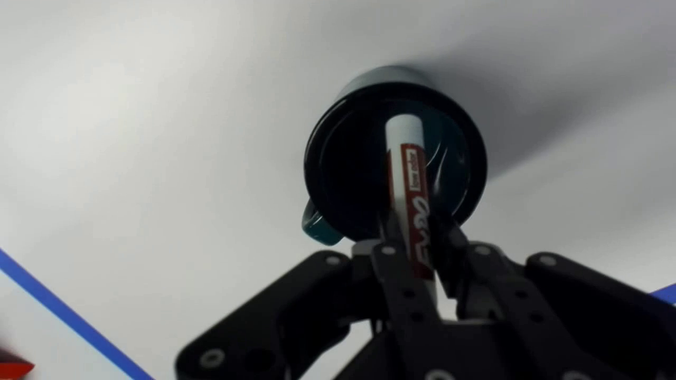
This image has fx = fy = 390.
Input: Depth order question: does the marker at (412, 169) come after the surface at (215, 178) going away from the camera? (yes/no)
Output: no
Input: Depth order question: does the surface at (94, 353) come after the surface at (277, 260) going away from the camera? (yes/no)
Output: yes
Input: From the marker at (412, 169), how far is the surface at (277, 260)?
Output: Between the marker at (412, 169) and the surface at (277, 260), the distance is 222 millimetres.
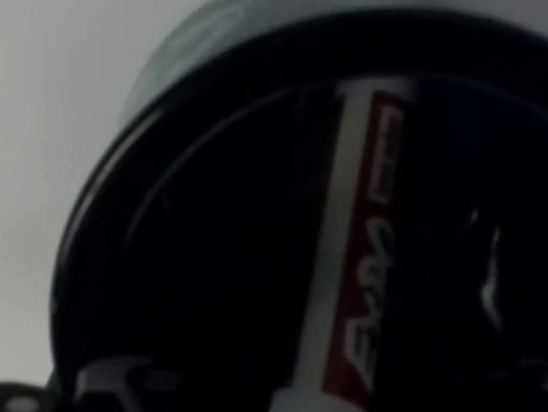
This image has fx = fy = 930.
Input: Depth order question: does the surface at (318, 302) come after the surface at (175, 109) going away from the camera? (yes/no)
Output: yes
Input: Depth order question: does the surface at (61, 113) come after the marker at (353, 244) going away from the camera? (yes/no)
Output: yes
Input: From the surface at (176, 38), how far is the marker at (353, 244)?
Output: Between the surface at (176, 38) and the marker at (353, 244), the distance is 68 millimetres.
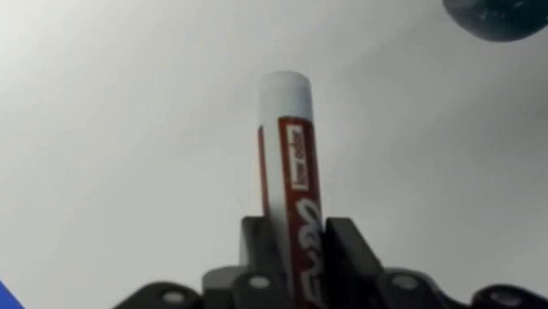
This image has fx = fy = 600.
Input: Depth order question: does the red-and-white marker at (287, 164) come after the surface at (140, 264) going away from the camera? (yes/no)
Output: no
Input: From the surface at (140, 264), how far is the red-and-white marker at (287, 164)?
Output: Between the surface at (140, 264) and the red-and-white marker at (287, 164), the distance is 221 millimetres.
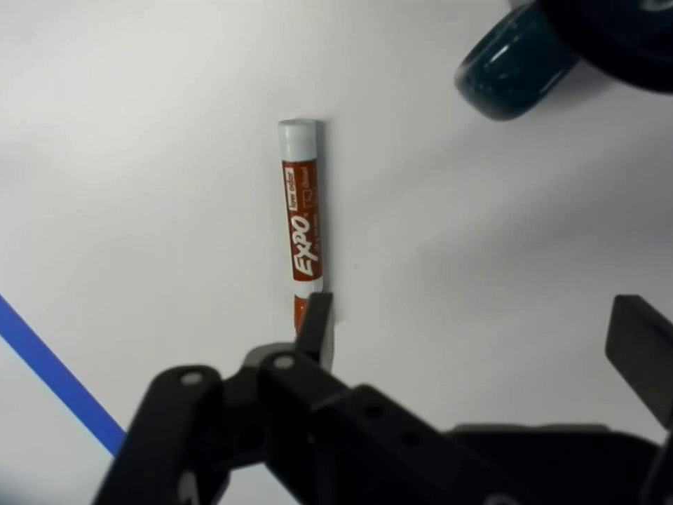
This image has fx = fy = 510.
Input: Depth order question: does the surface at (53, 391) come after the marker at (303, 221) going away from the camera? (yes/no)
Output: yes
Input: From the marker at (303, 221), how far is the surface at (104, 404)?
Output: Between the marker at (303, 221) and the surface at (104, 404), the distance is 213 millimetres.
